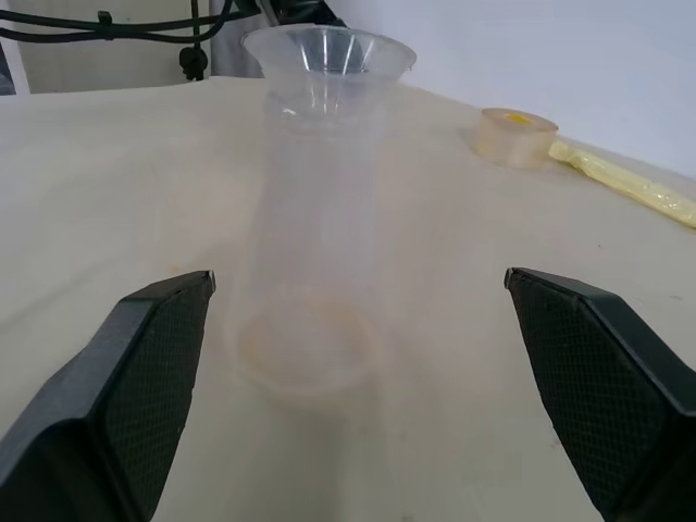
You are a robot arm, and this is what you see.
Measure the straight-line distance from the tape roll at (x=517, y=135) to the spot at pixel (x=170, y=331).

52.3 centimetres

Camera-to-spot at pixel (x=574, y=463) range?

7.5 centimetres

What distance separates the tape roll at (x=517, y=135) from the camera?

51.1 centimetres

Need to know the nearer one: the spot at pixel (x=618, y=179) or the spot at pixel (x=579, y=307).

the spot at pixel (x=579, y=307)

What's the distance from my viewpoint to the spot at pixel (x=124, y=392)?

6.0 centimetres

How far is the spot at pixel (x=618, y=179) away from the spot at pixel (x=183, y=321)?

52.9 centimetres

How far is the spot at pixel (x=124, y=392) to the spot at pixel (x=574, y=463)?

7.5 centimetres

